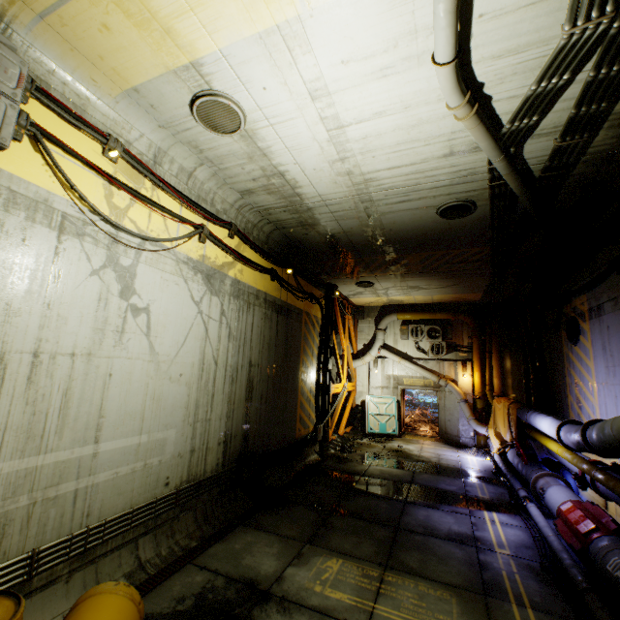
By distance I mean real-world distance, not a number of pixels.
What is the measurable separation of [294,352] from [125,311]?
20.4 feet

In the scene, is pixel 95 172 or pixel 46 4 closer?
pixel 46 4

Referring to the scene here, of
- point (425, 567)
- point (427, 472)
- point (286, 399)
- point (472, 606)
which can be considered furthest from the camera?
point (427, 472)

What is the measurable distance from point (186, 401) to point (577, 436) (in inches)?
293

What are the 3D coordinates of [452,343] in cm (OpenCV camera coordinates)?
(761, 178, 1652)

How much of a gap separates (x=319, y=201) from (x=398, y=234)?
2814 millimetres

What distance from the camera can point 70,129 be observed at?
14.0 feet

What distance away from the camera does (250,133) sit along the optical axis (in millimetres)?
5262

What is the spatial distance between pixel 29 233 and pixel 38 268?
0.43 meters

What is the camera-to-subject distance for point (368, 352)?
17391 mm

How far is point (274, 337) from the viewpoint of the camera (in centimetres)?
933

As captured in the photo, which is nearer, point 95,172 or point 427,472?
point 95,172

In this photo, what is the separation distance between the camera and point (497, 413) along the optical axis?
13305mm

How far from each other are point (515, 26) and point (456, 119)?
3.61 ft

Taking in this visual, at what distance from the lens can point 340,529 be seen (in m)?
6.53

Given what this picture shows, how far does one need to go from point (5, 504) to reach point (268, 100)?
6144 millimetres

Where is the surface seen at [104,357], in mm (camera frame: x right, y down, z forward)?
(-3069, 715, 4621)

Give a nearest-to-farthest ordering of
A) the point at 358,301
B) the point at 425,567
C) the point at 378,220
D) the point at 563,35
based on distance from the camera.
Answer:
the point at 563,35
the point at 425,567
the point at 378,220
the point at 358,301

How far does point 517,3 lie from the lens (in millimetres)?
3242

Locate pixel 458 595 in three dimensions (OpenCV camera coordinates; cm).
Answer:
(228, 438, 476)

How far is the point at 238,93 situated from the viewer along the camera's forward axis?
450 centimetres

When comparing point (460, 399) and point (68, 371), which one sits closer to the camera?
point (68, 371)

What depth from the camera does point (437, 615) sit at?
4332 millimetres
